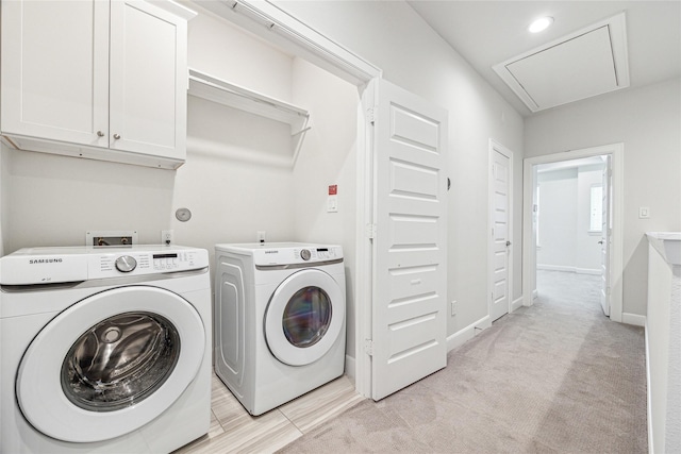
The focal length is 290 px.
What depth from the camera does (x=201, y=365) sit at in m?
1.37

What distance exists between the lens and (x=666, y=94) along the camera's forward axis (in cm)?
311

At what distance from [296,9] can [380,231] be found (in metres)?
1.27

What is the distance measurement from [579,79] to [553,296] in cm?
319

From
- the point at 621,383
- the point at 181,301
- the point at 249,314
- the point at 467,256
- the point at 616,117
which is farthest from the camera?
the point at 616,117

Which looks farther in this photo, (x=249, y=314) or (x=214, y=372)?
(x=214, y=372)

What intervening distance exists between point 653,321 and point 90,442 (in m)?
3.02

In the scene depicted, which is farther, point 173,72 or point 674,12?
point 674,12

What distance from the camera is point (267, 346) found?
1615 mm

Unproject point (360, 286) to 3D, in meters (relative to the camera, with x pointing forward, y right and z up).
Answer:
(1.86, 0.13, -0.38)

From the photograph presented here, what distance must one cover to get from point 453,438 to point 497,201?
2721 mm

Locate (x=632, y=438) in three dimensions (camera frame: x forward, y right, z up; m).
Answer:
(1.46, 1.47, -1.07)

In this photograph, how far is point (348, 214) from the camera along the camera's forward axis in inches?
81.0

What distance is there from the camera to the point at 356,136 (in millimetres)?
1909

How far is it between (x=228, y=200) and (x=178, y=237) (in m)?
0.46

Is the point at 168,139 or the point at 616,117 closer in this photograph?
the point at 168,139

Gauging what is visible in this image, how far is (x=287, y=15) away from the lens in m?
1.43

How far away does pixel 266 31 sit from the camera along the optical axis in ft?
4.69

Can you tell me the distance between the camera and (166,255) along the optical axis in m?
1.29

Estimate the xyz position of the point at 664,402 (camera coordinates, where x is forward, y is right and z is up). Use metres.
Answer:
(0.93, 1.04, -0.57)

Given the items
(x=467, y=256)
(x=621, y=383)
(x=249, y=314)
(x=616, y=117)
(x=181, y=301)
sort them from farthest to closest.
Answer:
(x=616, y=117) > (x=467, y=256) > (x=621, y=383) > (x=249, y=314) > (x=181, y=301)

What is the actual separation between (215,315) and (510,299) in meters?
3.45

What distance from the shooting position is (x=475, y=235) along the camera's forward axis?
114 inches
